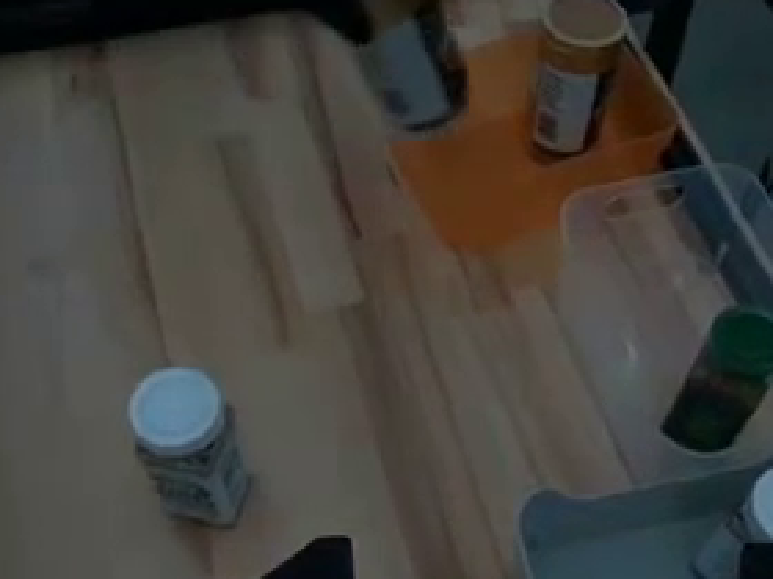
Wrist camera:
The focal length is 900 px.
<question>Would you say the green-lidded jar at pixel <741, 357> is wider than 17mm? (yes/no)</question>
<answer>Yes.</answer>
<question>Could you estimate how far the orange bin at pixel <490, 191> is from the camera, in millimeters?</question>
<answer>654mm.</answer>
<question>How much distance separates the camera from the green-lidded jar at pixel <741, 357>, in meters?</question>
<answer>0.483m.</answer>
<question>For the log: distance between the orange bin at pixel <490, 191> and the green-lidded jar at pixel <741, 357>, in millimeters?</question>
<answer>254mm.</answer>
